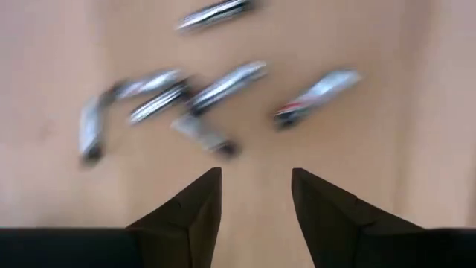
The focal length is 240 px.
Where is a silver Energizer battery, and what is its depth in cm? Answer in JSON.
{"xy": [339, 79], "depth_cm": 14.2}
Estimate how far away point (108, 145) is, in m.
0.16
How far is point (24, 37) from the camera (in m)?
0.15
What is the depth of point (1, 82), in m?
0.16
